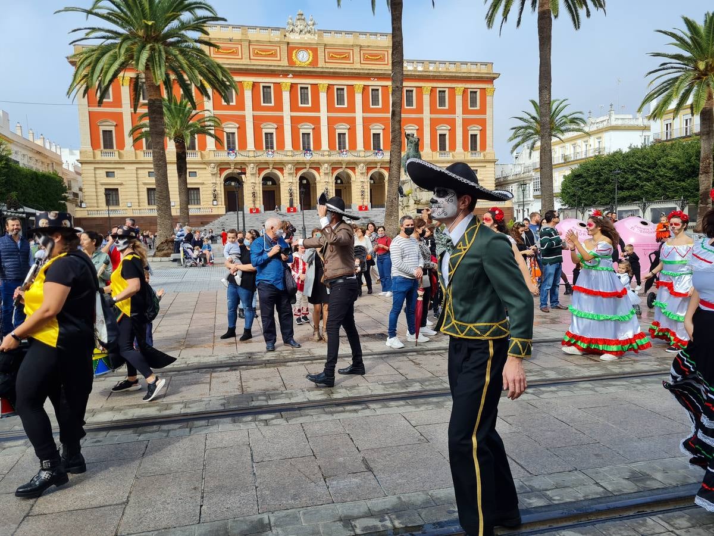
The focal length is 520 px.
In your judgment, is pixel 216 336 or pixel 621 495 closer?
pixel 621 495

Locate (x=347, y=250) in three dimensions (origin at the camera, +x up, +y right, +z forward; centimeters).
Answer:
(21, -12, 620)

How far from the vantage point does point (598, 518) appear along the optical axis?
3166mm

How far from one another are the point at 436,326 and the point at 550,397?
292cm

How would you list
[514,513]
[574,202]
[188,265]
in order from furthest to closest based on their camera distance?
1. [574,202]
2. [188,265]
3. [514,513]

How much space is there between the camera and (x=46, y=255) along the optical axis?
150 inches

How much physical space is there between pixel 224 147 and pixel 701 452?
5332 cm

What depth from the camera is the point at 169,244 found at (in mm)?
23984

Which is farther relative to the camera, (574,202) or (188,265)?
(574,202)

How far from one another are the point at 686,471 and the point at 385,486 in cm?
219

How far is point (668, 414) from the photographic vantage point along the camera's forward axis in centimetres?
483

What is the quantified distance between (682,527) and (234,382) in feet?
15.2

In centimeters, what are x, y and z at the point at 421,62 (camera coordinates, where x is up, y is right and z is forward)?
(2286, 720, 5750)

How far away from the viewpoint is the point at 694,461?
3.49 metres

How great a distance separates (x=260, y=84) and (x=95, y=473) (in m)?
54.7

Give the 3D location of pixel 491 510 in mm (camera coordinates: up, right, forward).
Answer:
(-1269, 702, 2697)

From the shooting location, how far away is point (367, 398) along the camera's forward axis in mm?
5426

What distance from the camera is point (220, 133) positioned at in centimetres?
5312

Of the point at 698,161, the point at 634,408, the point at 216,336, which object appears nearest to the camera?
the point at 634,408

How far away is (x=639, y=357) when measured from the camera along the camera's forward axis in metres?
6.98

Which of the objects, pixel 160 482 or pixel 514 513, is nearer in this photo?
pixel 514 513

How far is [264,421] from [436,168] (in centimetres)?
318

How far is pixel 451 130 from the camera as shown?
2335 inches
